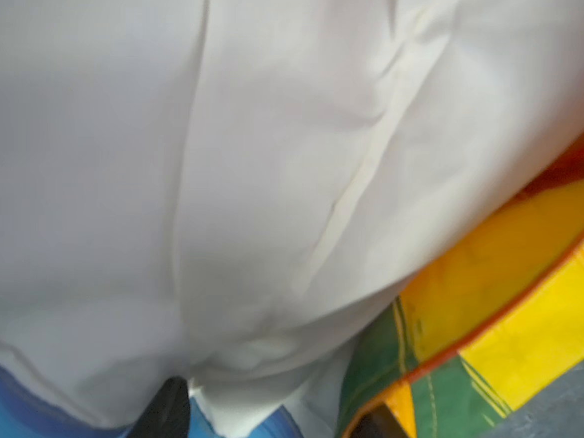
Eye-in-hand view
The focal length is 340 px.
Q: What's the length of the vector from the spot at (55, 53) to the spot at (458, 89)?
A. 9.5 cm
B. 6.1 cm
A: A. 9.5 cm
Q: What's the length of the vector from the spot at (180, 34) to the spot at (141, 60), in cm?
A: 1.1 cm
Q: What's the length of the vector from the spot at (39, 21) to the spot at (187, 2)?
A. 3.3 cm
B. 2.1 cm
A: A. 3.3 cm
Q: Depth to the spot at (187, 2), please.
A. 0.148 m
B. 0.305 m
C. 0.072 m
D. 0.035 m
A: C. 0.072 m
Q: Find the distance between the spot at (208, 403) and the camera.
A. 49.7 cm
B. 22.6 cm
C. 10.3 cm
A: C. 10.3 cm
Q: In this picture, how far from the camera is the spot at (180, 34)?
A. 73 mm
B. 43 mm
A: A. 73 mm
